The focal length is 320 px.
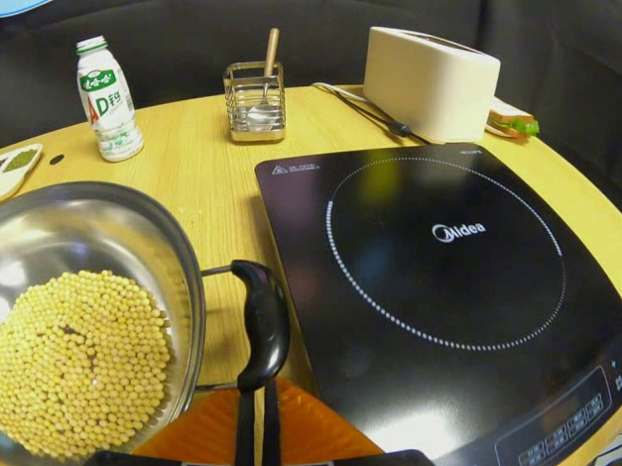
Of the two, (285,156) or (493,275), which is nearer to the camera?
(493,275)

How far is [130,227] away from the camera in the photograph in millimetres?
218

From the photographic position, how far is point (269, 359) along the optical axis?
123mm

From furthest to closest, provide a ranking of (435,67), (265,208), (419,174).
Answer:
(435,67)
(419,174)
(265,208)

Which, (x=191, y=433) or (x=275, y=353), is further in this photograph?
(x=275, y=353)

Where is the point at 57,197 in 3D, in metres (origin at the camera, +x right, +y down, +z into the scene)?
(-0.218, -0.037, 0.210)

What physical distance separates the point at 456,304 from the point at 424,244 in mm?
54

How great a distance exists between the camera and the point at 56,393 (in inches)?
5.53

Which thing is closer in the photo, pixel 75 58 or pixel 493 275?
pixel 493 275

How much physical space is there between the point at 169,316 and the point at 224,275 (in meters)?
0.060

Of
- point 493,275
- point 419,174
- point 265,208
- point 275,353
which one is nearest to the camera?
point 275,353

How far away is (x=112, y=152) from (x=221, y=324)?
0.322m

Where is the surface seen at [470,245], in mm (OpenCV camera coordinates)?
(117, 10, 212)

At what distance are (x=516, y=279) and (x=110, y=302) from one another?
0.302 meters

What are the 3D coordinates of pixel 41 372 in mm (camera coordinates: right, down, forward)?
(-193, 120, 149)

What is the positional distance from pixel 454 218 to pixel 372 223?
0.071m

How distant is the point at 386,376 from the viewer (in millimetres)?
143

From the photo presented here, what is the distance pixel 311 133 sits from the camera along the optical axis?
1.400 feet

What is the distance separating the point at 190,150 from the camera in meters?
0.395

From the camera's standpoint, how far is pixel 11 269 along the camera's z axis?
0.625ft

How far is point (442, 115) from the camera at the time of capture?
36.6 cm

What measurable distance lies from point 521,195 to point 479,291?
15.1 cm

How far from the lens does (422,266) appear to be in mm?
197
